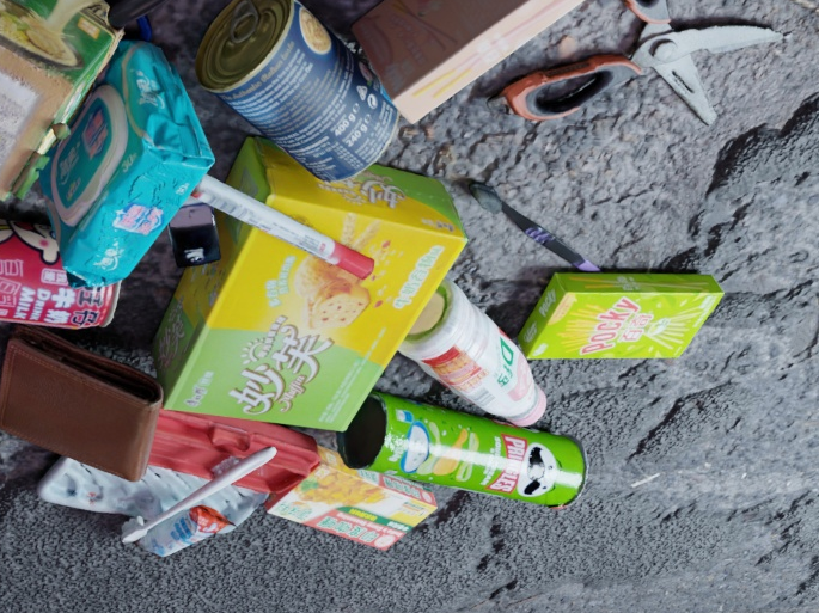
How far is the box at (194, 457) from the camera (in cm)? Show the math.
Opposite edges: (69, 454), (300, 482)
True size across the line of sight ≈ 19.7 cm
Apparent size = √((300 − 69)² + (482 − 454)²) = 233 px
Focal length ≈ 1100 px
Depth = focal length × true size ÷ apparent size = 1100 × 19.7 ÷ 233 = 93.0 cm
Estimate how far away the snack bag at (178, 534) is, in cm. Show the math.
Opposite edges: (145, 549), (220, 513)
True size across the line of sight ≈ 7.3 cm
Apparent size = √((220 − 145)² + (549 − 513)²) = 83 px
Depth = focal length × true size ÷ apparent size = 1100 × 7.3 ÷ 83 = 96.7 cm
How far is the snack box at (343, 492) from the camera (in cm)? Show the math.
Opposite edges: (268, 512), (436, 504)
True size across the line of sight ≈ 15.7 cm
Apparent size = √((436 − 268)² + (512 − 504)²) = 168 px
Depth = focal length × true size ÷ apparent size = 1100 × 15.7 ÷ 168 = 102.8 cm
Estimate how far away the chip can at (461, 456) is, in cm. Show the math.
Opposite edges: (348, 426), (586, 475)
True size across the line of sight ≈ 21.6 cm
Apparent size = √((586 − 348)² + (475 − 426)²) = 243 px
Depth = focal length × true size ÷ apparent size = 1100 × 21.6 ÷ 243 = 97.8 cm
